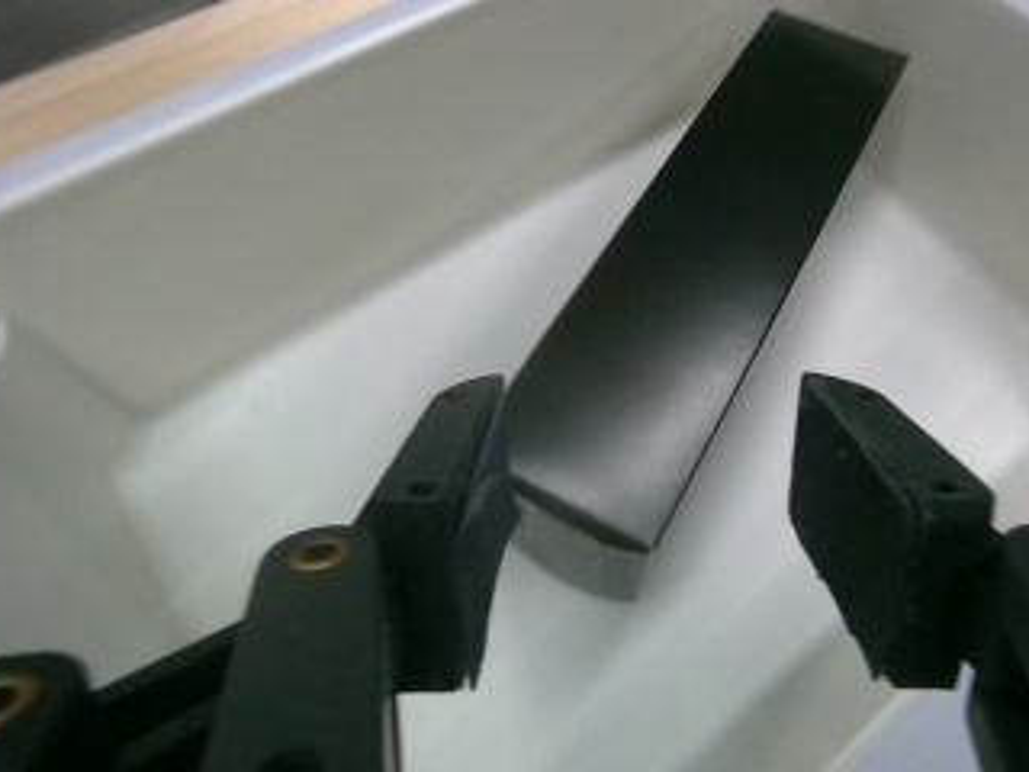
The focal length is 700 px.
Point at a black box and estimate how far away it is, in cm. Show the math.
Pixel: (699, 303)
Opposite edges: (618, 232), (777, 315)
Size in pixels = sqrt((777 - 618)^2 + (315 - 232)^2) = 179 px
Real size: about 4.7 cm
Distance = focal length * real size / size in pixels = 700 * 4.7 / 179 = 18.4 cm
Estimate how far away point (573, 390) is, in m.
0.167
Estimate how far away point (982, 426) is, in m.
0.228
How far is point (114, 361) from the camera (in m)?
0.194
